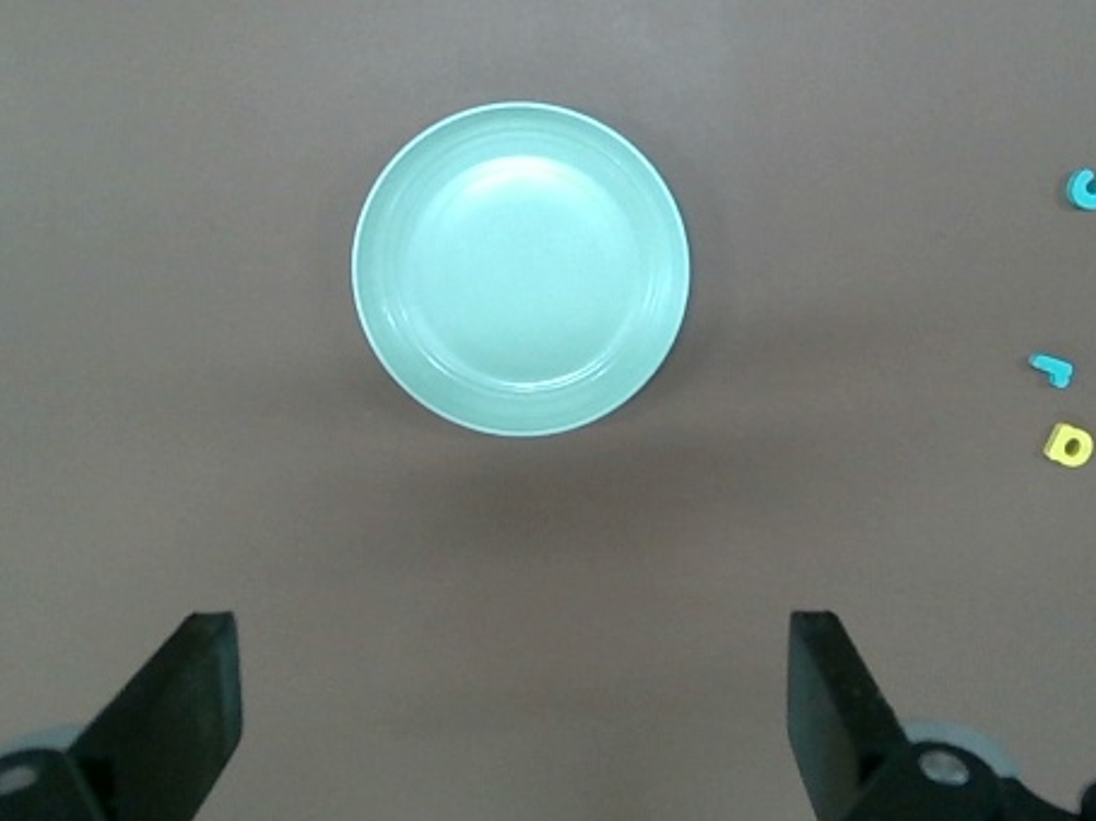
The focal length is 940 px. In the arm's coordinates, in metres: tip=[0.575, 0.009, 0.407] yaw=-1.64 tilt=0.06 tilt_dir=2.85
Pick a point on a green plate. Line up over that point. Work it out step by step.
Green plate: at (523, 263)
Where the gripper would land: (568, 281)
Gap right in the image ≈ -0.027 m
Gap up in the image ≈ 0.011 m
Image right, in the arm's axes = (cos(yaw), sin(yaw)) = (cos(-1.64), sin(-1.64)) = (-0.069, -0.998)
Image up, in the arm's axes = (-sin(yaw), cos(yaw)) = (0.998, -0.069)
Move = gap right × image right + gap up × image up = -0.027 × (-0.069, -0.998) + 0.011 × (0.998, -0.069) = (0.013, 0.026) m
New position = tip + move = (0.575, 0.009) + (0.013, 0.026) = (0.588, 0.035) m
Length of the move = √(0.013² + 0.026²) = 0.029 m
Already lined up (within 0.02 m)? 0.029 ≥ 0.02, so no
